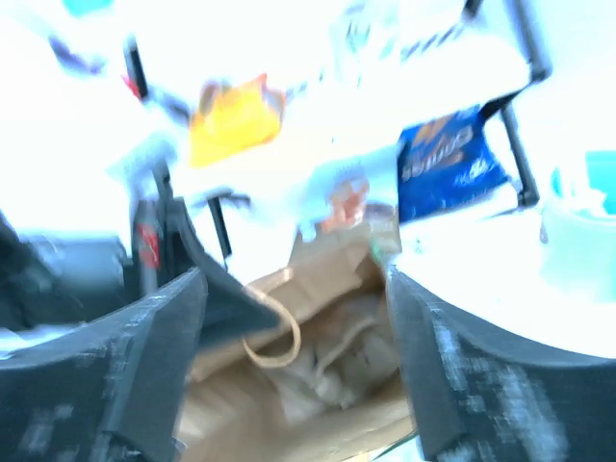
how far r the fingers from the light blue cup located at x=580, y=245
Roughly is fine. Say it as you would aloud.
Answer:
Fifteen inches
